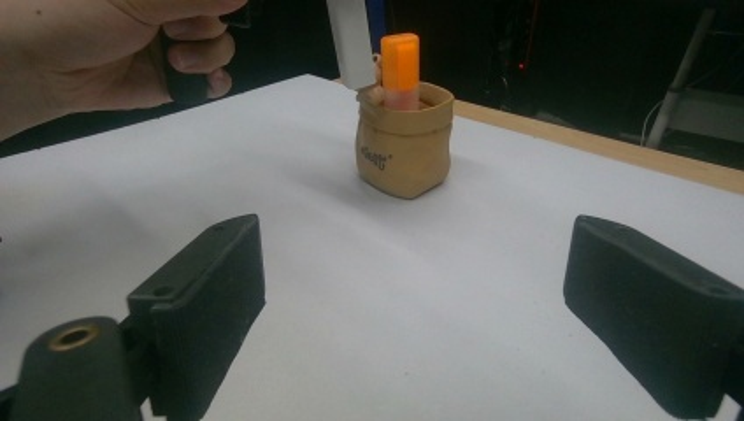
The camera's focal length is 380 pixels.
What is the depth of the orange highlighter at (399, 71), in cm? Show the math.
True size: about 5.2 cm
Edges: (399, 34), (399, 109)
Size in pixels = 109 - 34 = 75 px
Depth = focal length * true size / size in pixels = 380 * 5.2 / 75 = 26.3 cm
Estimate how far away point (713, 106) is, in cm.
132.7
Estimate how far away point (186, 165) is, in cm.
38.4
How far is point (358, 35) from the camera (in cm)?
24.2
